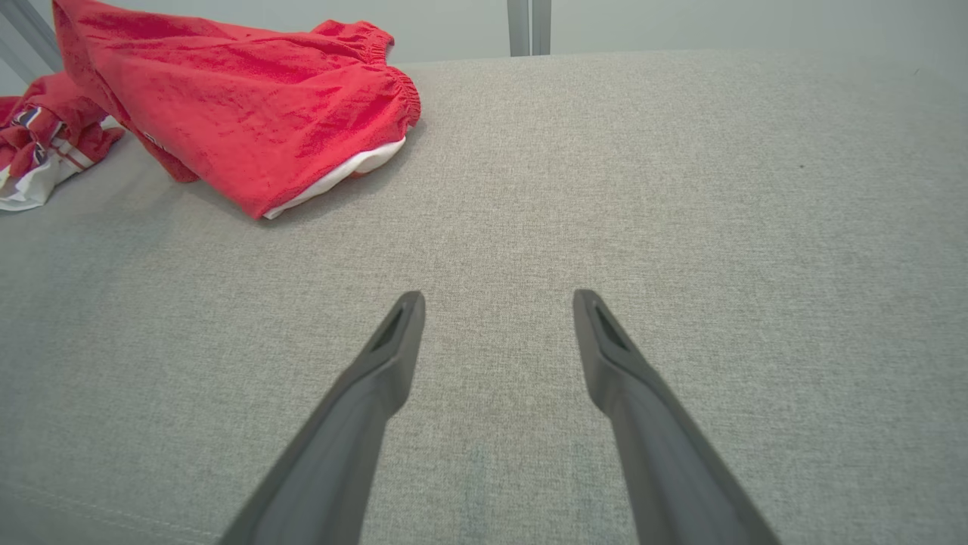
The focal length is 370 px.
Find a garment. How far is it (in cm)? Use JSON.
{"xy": [253, 107], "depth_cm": 27.1}
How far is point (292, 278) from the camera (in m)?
0.237
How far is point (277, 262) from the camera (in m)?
0.246
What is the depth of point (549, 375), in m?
0.189
